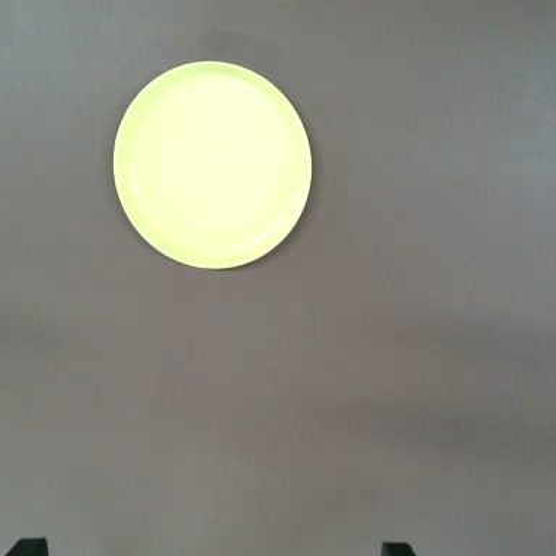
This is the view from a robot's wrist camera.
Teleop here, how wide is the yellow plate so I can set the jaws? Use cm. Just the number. 18.6
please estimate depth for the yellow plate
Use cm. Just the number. 53.7
